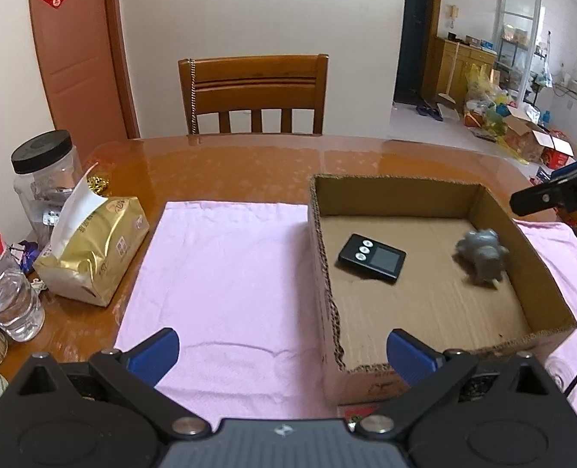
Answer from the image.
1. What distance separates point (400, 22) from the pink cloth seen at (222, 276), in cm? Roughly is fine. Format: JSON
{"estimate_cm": 202}
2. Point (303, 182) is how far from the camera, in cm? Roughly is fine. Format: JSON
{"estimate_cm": 49}
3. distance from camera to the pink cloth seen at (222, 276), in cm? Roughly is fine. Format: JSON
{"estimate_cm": 34}
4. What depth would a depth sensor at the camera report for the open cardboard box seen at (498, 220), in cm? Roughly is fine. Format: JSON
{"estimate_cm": 35}
